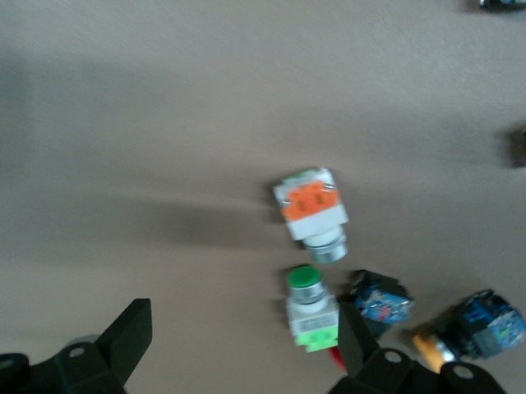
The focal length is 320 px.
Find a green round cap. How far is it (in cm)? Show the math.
Position in the image: (304, 277)
Opposite edges: (287, 280), (320, 273)
Apparent span = √((320 - 287)² + (280 - 273)²) = 34 px
True span ≈ 2.5 cm
Depth = focal length × true span / apparent span = 320 × 2.5 / 34 = 23.5 cm
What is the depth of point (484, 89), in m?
0.207
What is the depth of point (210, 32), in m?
0.187
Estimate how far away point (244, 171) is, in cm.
22.0
